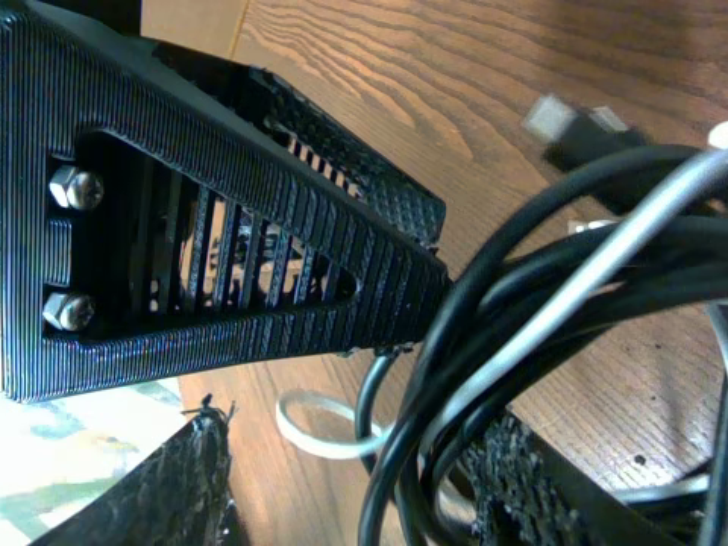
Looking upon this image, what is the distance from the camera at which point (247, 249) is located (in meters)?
0.081

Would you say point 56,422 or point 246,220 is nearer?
point 246,220

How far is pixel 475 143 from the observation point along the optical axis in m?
0.272

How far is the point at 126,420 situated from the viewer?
0.929m

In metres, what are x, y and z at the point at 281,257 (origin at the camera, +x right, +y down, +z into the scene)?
(-0.014, -0.003, 0.082)

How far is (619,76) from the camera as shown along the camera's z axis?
20.9 cm

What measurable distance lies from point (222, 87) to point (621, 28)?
0.566ft

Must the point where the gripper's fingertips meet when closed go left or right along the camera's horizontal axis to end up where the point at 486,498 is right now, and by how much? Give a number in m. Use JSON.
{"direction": "right", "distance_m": 0.027}

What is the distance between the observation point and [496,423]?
0.297 ft

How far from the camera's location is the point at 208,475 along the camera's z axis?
0.087 metres

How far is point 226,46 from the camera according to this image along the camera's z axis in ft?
2.194

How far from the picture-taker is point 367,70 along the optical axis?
373 mm

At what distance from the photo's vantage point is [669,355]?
0.588 feet

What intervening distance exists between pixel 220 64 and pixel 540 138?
0.517ft

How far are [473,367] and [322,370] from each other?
29.7 centimetres

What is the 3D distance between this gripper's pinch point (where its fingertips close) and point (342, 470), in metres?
0.258

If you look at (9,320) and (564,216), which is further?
(564,216)

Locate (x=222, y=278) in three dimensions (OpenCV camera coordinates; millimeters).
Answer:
(-25, 1, 84)

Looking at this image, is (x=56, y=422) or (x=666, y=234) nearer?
(x=666, y=234)

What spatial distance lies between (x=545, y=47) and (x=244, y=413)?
0.399 metres

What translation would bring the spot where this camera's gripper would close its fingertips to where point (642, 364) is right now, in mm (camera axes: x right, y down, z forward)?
(108, 0, 92)

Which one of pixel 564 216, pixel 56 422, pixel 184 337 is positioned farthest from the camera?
pixel 56 422

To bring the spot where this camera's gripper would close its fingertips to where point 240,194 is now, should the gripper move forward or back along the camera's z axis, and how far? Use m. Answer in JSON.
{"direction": "back", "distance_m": 0.019}

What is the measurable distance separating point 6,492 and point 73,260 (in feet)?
3.656

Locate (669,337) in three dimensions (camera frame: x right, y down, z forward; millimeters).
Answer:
(109, 23, 181)

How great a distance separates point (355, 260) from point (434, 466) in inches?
1.66

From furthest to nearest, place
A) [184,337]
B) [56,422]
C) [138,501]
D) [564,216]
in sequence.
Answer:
[56,422], [564,216], [184,337], [138,501]
